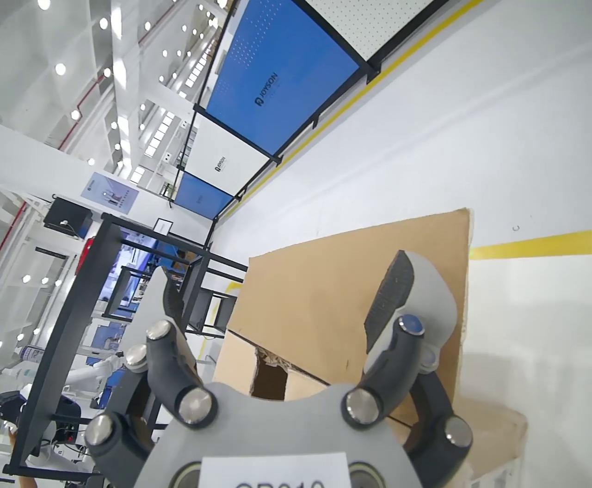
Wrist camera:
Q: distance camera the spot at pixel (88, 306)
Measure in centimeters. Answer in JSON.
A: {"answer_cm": 76.5}
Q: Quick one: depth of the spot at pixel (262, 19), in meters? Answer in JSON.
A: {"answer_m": 1.598}
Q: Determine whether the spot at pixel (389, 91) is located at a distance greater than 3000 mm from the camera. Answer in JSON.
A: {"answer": false}
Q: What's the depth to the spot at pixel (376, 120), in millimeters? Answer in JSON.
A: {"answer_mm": 1550}
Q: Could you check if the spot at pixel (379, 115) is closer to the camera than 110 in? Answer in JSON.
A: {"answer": true}
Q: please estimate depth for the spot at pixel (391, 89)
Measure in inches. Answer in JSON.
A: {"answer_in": 60.7}
